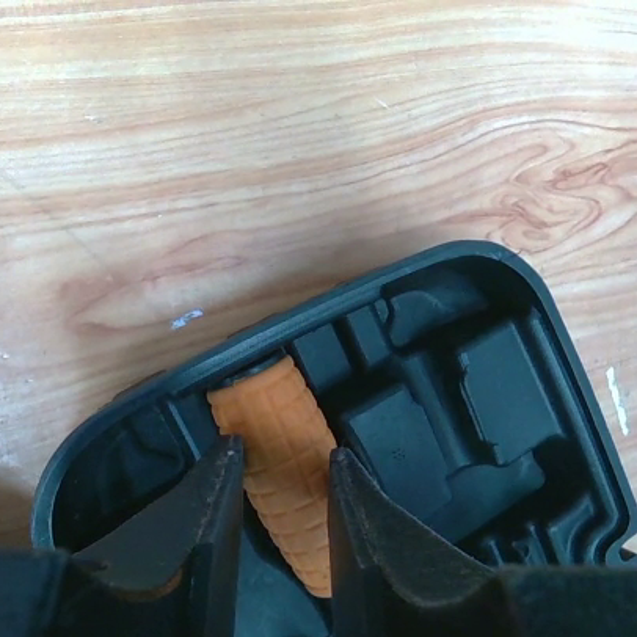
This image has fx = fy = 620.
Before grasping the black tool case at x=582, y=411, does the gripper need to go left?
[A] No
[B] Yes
A
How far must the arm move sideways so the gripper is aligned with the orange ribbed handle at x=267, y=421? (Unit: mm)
4 millimetres left
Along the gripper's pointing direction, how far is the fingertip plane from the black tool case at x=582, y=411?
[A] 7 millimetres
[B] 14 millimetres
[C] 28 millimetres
C
